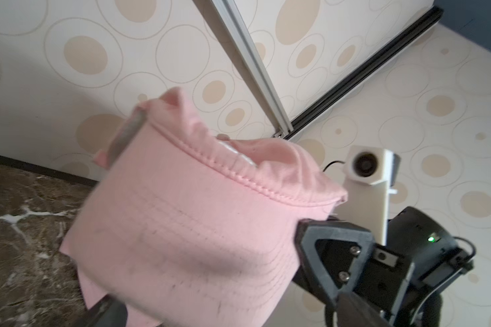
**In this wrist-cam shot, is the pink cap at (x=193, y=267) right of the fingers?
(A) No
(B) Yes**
(A) No

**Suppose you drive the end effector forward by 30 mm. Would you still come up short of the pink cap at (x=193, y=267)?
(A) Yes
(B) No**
(B) No

